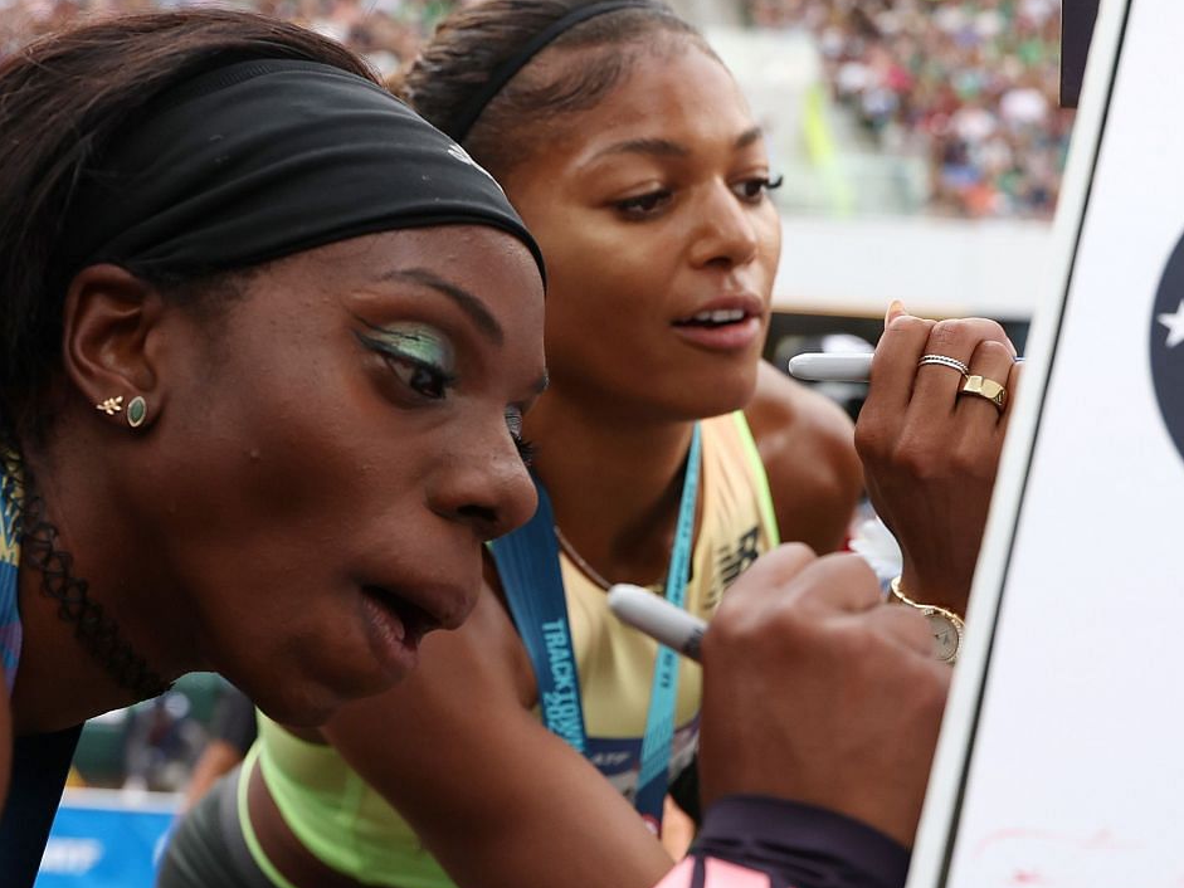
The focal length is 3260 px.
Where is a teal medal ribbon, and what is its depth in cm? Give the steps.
Location: (556, 634)
Edges: (541, 489), (653, 826)
Span in pixels = √((653 - 541)² + (826 - 489)²) = 355 px
Physical span ≈ 16.9 cm
Distance from the camera = focal length × physical span / span in pixels = 3260 × 16.9 / 355 = 155.2 cm
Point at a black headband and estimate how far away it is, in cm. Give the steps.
Location: (276, 175)
Edges: (78, 195), (478, 166)
Span in pixels = √((478 - 78)² + (195 - 166)²) = 401 px
Physical span ≈ 14.6 cm
Distance from the camera = focal length × physical span / span in pixels = 3260 × 14.6 / 401 = 118.7 cm
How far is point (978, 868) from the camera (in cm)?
102.1
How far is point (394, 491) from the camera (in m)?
1.174
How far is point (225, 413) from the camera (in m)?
1.167
